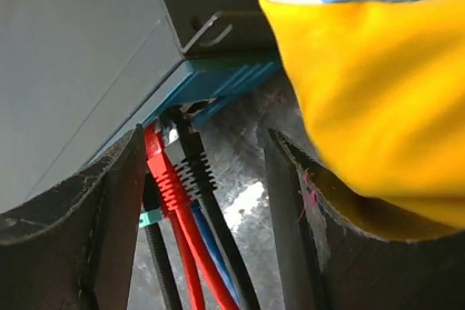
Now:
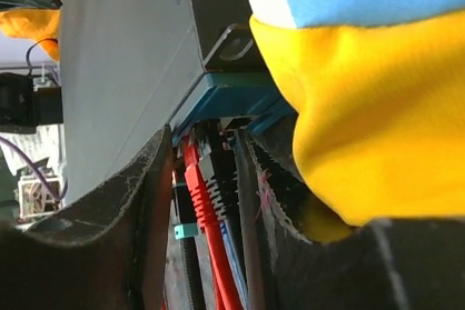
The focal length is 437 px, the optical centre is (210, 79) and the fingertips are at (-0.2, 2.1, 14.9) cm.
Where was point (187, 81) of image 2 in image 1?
[159, 70]
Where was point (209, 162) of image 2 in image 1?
[179, 147]
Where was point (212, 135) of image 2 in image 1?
[178, 120]
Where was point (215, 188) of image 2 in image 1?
[186, 170]
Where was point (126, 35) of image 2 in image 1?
[61, 28]
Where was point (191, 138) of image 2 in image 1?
[157, 126]
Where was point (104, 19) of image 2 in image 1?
[22, 14]
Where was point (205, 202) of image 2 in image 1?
[174, 186]
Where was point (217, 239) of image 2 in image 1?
[190, 219]
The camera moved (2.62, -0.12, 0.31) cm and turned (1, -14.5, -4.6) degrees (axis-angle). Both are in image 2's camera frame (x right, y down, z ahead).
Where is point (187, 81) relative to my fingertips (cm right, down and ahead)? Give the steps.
Same point in image 1: (159, 70)
Lens distortion: small
With the camera's turn undone = (159, 70) rotated by (-1, 14.5, 4.6) degrees = (271, 78)
Shift in x = 271 − 187 = 84 px
Pixels from centre = 271 − 210 = 61 px
Depth = (focal length × move right − pixels from centre × move ahead) / shift = (437 × 2.62 − 61 × 0.31) / 84 = (1144.94 − 18.91) / 84 = 1126.03 / 84 = 13.4 cm
Right of the camera = (x − centre x) × depth / focal length = (187 − 210) × 13.4 / 437 = -0.7 cm
Down from the camera = (y − centre y) × depth / focal length = (81 − 79) × 13.4 / 437 = 0.1 cm
Offset = (right, down, depth) − fingertips = (-0.7, 0.1, 13.4) − (-0.2, 2.1, 14.9) = (-0.5, -2.0, -1.5) cm
Between the fingers? no
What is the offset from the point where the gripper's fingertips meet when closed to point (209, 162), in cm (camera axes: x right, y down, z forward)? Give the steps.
Same point in image 1: (179, 147)
Lens distortion: small
With the camera's turn undone = (179, 147) rotated by (-1, 14.5, 4.6) degrees = (285, 158)
Shift in x = 285 − 209 = 76 px
Pixels from centre = 285 − 210 = 75 px
Depth = (focal length × move right − pixels from centre × move ahead) / shift = (437 × 2.62 − 75 × 0.31) / 76 = (1144.94 − 23.25) / 76 = 1121.69 / 76 = 14.8 cm
Right of the camera = (x − centre x) × depth / focal length = (209 − 210) × 14.8 / 437 = 0.0 cm
Down from the camera = (y − centre y) × depth / focal length = (162 − 79) × 14.8 / 437 = 2.8 cm
Offset = (right, down, depth) − fingertips = (0.0, 2.8, 14.8) − (-0.2, 2.1, 14.9) = (0.2, 0.7, -0.1) cm
Between the fingers? yes
